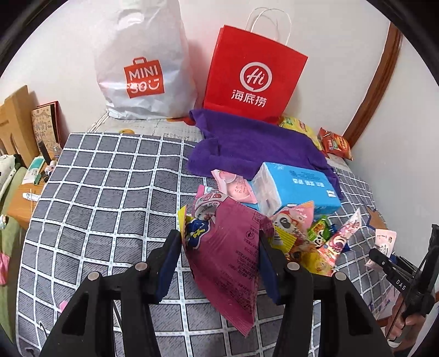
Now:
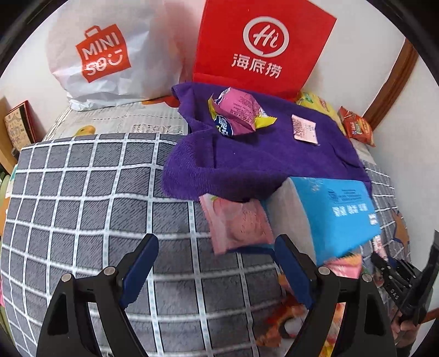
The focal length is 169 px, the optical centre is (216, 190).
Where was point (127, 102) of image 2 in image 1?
[156, 118]
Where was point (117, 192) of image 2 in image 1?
[158, 167]
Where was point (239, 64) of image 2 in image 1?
[236, 97]
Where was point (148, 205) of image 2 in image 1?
[178, 177]
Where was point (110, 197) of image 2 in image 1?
[153, 170]
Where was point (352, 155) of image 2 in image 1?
[322, 162]
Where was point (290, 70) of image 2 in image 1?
[273, 100]
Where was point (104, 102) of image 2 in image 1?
[138, 115]
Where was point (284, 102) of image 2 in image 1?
[268, 124]
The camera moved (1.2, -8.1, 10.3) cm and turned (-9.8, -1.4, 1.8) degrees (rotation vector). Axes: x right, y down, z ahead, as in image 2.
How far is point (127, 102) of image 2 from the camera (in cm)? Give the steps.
In image 1: (156, 118)
Lens distortion: too large to triangulate
Depth by eye ~ 25.0 cm
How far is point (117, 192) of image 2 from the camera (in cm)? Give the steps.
In image 1: (158, 167)
Lens distortion: too large to triangulate
Depth by eye ~ 15.5 cm
